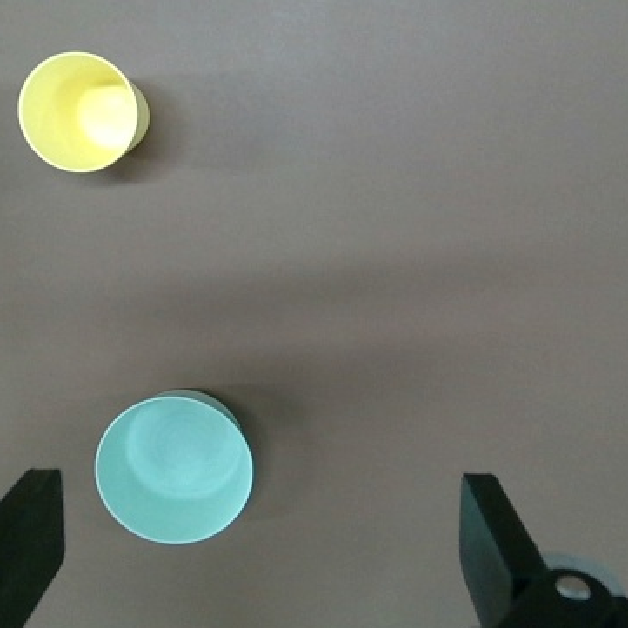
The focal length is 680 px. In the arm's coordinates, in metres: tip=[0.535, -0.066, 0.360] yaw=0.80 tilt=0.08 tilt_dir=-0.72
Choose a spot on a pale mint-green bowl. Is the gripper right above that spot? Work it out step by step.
Pale mint-green bowl: at (173, 465)
Going straight down, the gripper lands at: (293, 226)
Gap right in the image ≈ -0.103 m
Gap up in the image ≈ -0.199 m
Image right, in the arm's axes = (cos(yaw), sin(yaw)) = (cos(0.80), sin(0.80)) = (0.697, 0.717)
Image up, in the arm's axes = (-sin(yaw), cos(yaw)) = (-0.717, 0.697)
Move = gap right × image right + gap up × image up = -0.103 × (0.697, 0.717) + (-0.199) × (-0.717, 0.697) = (0.071, -0.213) m
Goal = tip + move = (0.535, -0.066) + (0.071, -0.213) = (0.606, -0.279) m
Length of the move = √(0.071² + (-0.213)²) = 0.225 m
Lined up (within 0.02 m)? 0.225 ≥ 0.02, so no
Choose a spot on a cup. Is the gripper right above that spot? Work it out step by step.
Cup: at (80, 112)
Going straight down, the gripper lands at: (293, 226)
Gap right in the image ≈ -0.157 m
Gap up in the image ≈ 0.091 m
Image right, in the arm's axes = (cos(yaw), sin(yaw)) = (cos(0.80), sin(0.80)) = (0.697, 0.717)
Image up, in the arm's axes = (-sin(yaw), cos(yaw)) = (-0.717, 0.697)
Move = gap right × image right + gap up × image up = -0.157 × (0.697, 0.717) + 0.091 × (-0.717, 0.697) = (-0.175, -0.049) m
Goal = tip + move = (0.535, -0.066) + (-0.175, -0.049) = (0.360, -0.115) m
Length of the move = √((-0.175)² + (-0.049)²) = 0.182 m
Lined up (within 0.02 m)? 0.182 ≥ 0.02, so no
